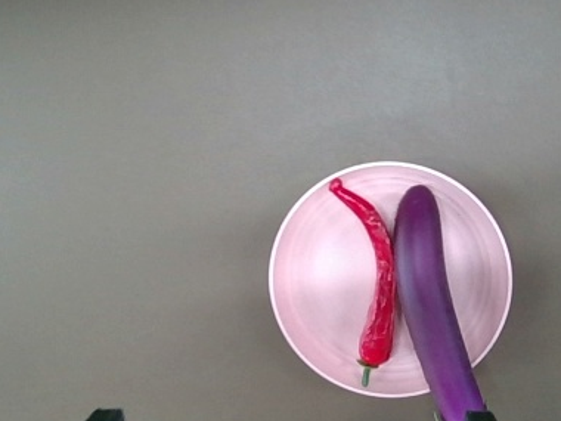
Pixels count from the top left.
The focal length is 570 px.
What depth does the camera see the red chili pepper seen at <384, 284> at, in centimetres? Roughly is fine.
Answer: approx. 46 cm
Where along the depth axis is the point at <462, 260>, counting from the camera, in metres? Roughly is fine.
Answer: approx. 0.46 m
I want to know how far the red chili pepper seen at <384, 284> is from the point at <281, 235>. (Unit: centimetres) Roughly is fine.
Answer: approx. 9 cm
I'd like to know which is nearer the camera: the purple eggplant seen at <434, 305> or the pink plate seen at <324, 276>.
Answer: the purple eggplant
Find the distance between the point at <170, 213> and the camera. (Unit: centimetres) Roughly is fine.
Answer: approx. 51 cm
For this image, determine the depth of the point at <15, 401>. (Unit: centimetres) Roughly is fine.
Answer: approx. 57 cm
